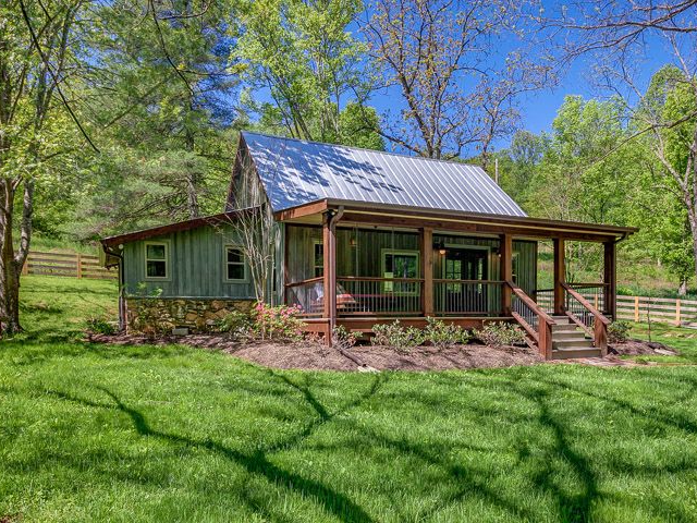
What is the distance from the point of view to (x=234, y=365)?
8.25m

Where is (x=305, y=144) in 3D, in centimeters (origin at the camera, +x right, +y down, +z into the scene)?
(-136, -373, 1541)

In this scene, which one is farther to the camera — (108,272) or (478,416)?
(108,272)

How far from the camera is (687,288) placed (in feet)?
95.2

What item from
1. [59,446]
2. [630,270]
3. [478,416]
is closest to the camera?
[59,446]

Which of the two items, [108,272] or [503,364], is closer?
[503,364]

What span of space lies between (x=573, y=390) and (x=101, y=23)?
12913 mm

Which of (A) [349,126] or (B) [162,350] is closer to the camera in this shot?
(B) [162,350]

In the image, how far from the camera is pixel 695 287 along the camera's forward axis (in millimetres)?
30133

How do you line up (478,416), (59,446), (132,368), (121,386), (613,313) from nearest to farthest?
1. (59,446)
2. (478,416)
3. (121,386)
4. (132,368)
5. (613,313)

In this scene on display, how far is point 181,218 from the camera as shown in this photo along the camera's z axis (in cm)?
2115

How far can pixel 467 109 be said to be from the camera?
23507 mm

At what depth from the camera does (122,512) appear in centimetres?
293

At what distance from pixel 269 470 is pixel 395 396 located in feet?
9.41

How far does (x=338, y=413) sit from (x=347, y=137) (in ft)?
77.2

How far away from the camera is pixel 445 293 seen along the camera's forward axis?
483 inches

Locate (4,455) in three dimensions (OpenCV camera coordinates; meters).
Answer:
(-2.66, 1.51, 3.82)

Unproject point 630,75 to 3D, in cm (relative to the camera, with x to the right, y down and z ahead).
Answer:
(579, -381, 974)

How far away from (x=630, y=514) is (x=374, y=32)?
2303 cm

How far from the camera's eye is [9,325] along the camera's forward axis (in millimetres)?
11085

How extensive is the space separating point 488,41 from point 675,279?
22.5 metres

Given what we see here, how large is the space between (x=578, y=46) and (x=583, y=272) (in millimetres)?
24662

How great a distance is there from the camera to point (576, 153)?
29.5 metres
